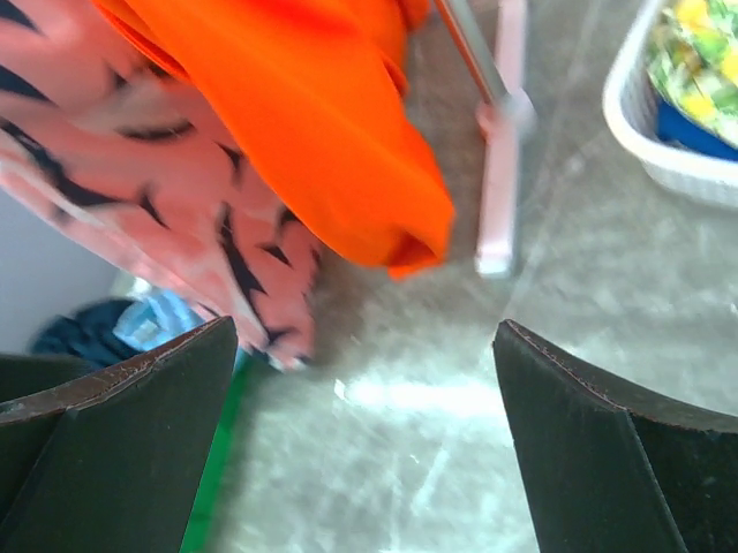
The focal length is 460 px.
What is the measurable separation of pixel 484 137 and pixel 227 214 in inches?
11.25

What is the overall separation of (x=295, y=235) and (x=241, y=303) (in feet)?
0.446

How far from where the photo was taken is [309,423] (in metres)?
0.474

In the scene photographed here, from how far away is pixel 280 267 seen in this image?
493mm

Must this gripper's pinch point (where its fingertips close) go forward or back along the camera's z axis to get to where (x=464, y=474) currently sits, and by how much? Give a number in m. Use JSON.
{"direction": "forward", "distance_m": 0.229}

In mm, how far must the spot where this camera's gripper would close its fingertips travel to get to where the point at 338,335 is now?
356

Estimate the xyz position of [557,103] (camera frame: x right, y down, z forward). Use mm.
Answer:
(189, -181, 475)

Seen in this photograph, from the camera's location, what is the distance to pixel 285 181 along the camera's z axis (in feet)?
0.996

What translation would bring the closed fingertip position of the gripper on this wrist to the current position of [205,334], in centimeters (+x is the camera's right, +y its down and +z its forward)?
(-4.3, -0.2, -2.3)

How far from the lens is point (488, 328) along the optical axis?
0.417 m

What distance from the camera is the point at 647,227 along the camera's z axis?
0.382 m

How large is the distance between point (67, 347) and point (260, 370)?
0.259 m

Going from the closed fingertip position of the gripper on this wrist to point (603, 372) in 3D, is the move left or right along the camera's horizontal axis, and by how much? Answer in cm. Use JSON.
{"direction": "right", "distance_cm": 5.4}

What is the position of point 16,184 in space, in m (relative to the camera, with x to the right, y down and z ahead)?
(-0.248, -0.061, 0.307)

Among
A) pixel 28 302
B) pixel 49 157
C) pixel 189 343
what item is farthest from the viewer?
pixel 28 302

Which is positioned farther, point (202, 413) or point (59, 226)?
point (59, 226)

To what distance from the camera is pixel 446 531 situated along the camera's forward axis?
1.208 ft

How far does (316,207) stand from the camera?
0.334 meters

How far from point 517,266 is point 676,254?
12.8cm

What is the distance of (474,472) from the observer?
37.5cm

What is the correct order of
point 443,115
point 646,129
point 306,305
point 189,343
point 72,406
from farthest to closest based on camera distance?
point 443,115 → point 306,305 → point 646,129 → point 189,343 → point 72,406

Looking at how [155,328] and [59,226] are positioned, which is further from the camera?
[155,328]

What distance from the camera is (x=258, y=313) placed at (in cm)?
43.6

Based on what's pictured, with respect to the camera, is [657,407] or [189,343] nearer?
[657,407]

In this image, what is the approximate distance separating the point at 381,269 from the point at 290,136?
243 mm

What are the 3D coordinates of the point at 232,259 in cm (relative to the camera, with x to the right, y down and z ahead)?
(-14.0, -1.4, 43.5)

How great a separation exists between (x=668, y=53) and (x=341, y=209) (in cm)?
29.2
